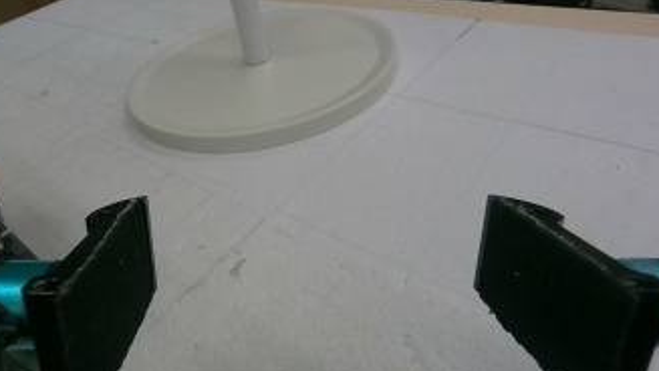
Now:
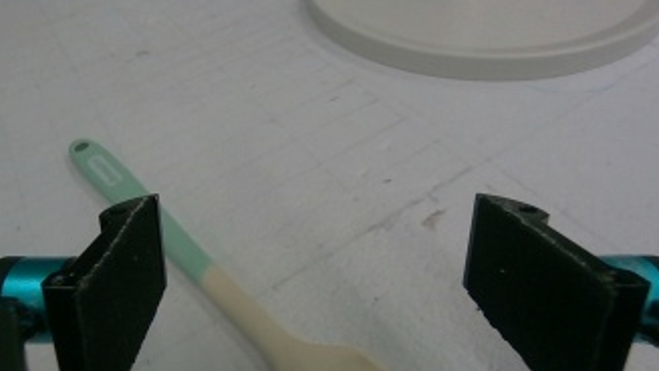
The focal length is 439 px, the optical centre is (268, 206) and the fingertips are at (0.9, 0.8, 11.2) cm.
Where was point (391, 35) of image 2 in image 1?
[196, 128]
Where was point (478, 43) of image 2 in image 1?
[261, 120]
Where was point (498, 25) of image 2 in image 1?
[276, 102]
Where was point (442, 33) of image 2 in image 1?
[234, 118]
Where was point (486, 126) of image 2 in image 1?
[275, 182]
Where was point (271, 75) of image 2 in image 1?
[104, 183]
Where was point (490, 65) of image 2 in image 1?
[273, 135]
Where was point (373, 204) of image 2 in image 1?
[191, 269]
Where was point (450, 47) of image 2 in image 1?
[241, 128]
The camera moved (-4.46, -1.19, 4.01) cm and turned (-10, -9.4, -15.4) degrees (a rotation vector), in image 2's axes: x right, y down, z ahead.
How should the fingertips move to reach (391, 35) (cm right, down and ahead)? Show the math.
Match in image 1: (196, 128)
Lens distortion: small
With the camera's turn undone = (196, 128) rotated by (10, 9.4, 15.4) degrees = (301, 40)
Disparity in x = 301 - 391 = -90 px
Pixels from centre = 301 - 268 = 33 px
Depth = (focal length * move right - pixels from centre * move ahead) / disparity = (439 * (-4.46) - 33 * 4.01) / (-90) = (-1957.94 - 132.33) / (-90) = -2090.27 / (-90) = 23.2 cm
Right of the camera = (x - centre x) * depth / focal length = (391 - 268) * 23.2 / 439 = 6.5 cm
Down from the camera = (y - centre y) * depth / focal length = (35 - 206) * 23.2 / 439 = -9.0 cm
From the fingertips = (right, down, depth) - fingertips = (6.5, -9.0, 23.2) - (0.9, 0.8, 11.2) = (5.6, -9.8, 12.0) cm
Between the fingers? no
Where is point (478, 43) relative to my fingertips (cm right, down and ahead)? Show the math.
Match in image 1: (261, 120)
Lens distortion: small
With the camera's turn undone = (261, 120) rotated by (10, 9.4, 15.4) degrees = (370, 47)
Disparity in x = 370 - 478 = -108 px
Pixels from centre = 370 - 268 = 102 px
Depth = (focal length * move right - pixels from centre * move ahead) / disparity = (439 * (-4.46) - 102 * 4.01) / (-108) = (-1957.94 - 409.02) / (-108) = -2366.96 / (-108) = 21.9 cm
Right of the camera = (x - centre x) * depth / focal length = (478 - 268) * 21.9 / 439 = 10.5 cm
Down from the camera = (y - centre y) * depth / focal length = (43 - 206) * 21.9 / 439 = -8.1 cm
From the fingertips = (right, down, depth) - fingertips = (10.5, -8.1, 21.9) - (0.9, 0.8, 11.2) = (9.6, -8.9, 10.7) cm
Between the fingers? no
